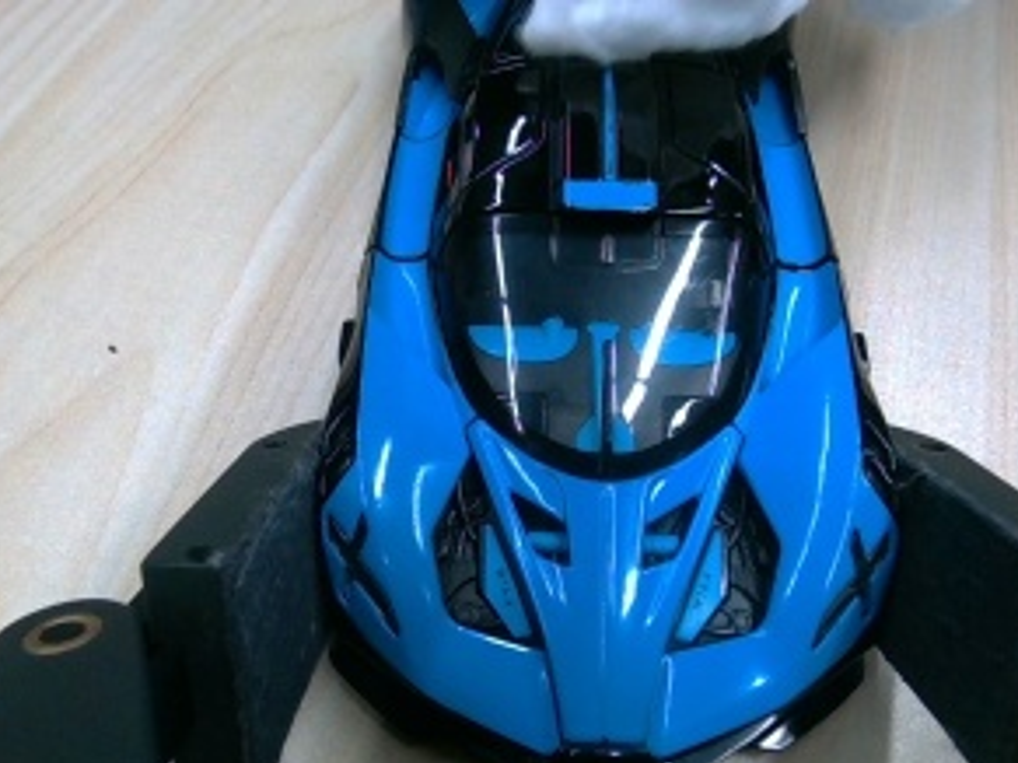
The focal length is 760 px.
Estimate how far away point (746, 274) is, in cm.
8.8
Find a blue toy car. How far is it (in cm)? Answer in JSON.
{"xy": [610, 526], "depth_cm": 7.6}
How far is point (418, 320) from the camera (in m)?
0.087
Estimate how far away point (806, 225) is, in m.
0.092
